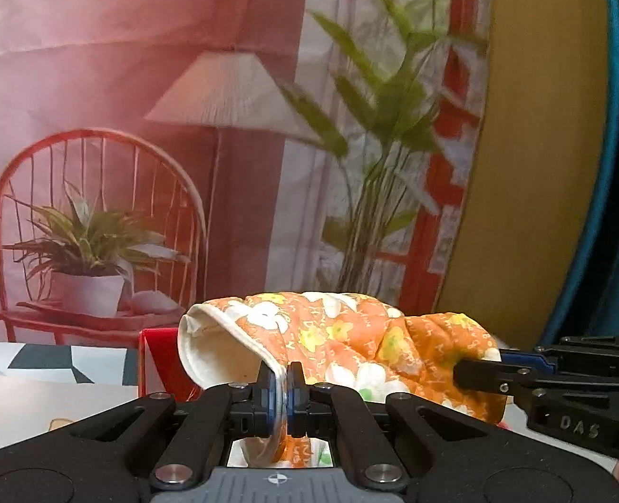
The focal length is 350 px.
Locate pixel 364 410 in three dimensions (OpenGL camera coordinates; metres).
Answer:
(0.015, -0.040, -0.084)

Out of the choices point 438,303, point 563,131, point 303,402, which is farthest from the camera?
point 438,303

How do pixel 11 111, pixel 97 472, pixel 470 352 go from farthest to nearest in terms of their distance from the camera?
1. pixel 11 111
2. pixel 470 352
3. pixel 97 472

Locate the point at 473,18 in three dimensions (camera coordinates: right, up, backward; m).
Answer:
(0.328, 0.458, -0.528)

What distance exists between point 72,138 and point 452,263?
29.68 inches

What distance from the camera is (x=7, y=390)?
31.4 centimetres

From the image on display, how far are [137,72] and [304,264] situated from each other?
0.429 m

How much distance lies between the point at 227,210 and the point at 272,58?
0.836 ft

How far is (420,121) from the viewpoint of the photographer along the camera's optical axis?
587 mm

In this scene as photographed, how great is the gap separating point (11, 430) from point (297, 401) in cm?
40.5

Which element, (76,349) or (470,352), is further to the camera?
(76,349)

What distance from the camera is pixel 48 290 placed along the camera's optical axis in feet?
1.671

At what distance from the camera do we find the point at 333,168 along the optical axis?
582mm

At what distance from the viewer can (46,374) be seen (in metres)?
0.366

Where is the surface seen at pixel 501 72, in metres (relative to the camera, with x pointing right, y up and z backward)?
(0.391, 0.364, -0.573)

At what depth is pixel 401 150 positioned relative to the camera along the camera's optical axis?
60.0 cm

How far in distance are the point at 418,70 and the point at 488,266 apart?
0.421 metres

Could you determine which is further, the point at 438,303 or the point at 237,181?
the point at 438,303

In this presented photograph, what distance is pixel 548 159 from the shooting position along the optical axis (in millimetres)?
589

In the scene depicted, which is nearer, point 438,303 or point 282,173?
point 282,173

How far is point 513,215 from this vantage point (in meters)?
0.649

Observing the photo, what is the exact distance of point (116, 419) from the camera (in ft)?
0.228

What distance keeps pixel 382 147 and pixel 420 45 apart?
0.687 ft
